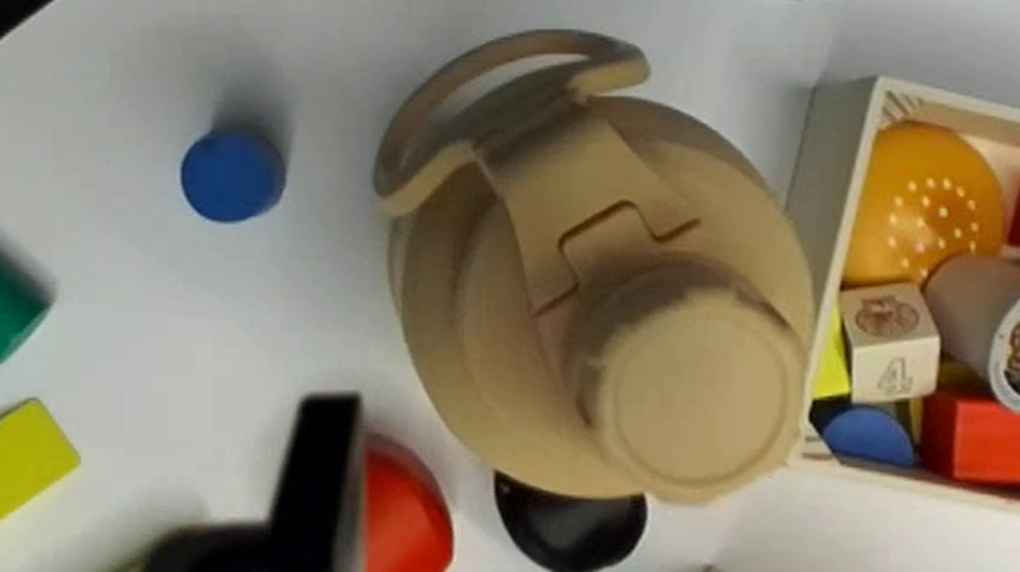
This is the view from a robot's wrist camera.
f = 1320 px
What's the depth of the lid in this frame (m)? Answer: approx. 0.230 m
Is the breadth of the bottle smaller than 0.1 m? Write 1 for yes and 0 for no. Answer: 1
